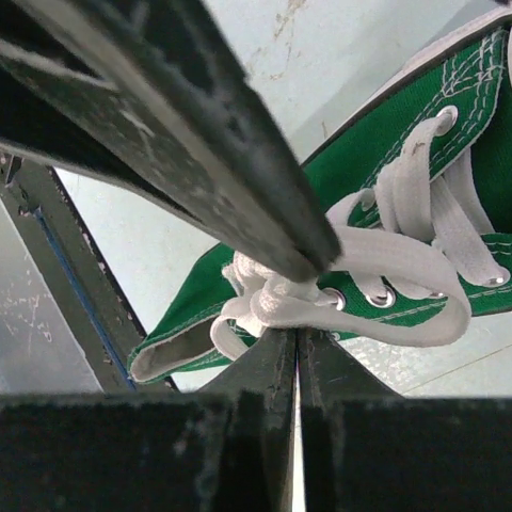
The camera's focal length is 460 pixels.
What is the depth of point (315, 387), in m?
0.081
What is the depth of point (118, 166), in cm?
6.4
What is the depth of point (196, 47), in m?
0.038
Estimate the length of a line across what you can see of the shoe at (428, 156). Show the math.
Physical span ≈ 8.4 cm
Edges: (404, 69), (473, 315)
Span in the image = √((473 − 404)² + (315 − 69)²) = 255 px
